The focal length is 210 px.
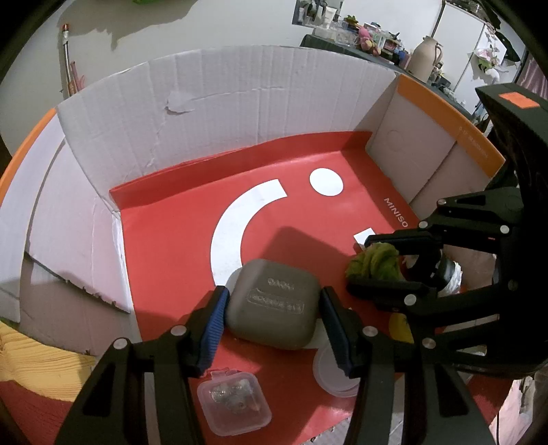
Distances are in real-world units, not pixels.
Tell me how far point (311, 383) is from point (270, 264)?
0.078 metres

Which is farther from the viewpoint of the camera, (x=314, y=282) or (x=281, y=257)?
(x=281, y=257)

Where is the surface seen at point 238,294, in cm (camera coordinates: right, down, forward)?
(-1.9, 3.0, 10.8)

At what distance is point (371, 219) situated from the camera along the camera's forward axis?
0.562 ft

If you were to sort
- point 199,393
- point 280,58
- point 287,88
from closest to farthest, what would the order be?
point 199,393, point 280,58, point 287,88

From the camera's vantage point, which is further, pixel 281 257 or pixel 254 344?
pixel 281 257

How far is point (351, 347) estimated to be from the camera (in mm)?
70

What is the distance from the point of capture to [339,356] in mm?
76

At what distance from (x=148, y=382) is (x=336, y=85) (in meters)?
0.253

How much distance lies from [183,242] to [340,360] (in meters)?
0.122

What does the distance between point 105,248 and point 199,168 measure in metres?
0.092

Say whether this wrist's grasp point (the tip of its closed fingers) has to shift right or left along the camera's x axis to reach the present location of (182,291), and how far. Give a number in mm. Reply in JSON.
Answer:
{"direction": "left", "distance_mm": 59}

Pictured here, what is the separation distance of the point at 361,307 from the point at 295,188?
10.9cm

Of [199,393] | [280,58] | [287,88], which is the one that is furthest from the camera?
[287,88]

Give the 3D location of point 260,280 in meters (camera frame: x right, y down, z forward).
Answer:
(-0.008, 0.023, 0.113)

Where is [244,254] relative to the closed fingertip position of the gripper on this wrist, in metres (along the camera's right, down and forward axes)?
(-0.020, -0.024, 0.011)

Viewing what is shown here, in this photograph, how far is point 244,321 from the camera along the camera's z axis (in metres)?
0.099

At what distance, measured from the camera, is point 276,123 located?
0.152 m

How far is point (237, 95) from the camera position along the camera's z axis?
11.8 cm

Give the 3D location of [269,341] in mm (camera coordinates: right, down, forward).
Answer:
(-3, 52, 98)

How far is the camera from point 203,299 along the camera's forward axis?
0.406 feet

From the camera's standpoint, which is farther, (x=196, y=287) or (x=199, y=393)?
(x=196, y=287)

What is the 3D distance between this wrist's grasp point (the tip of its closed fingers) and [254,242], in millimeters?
39

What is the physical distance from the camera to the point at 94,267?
3.40 inches

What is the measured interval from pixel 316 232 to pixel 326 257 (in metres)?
0.021

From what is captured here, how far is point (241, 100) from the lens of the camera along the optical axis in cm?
12.3

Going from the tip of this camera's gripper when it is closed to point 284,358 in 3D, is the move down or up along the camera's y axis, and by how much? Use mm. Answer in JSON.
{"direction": "down", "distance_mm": 37}
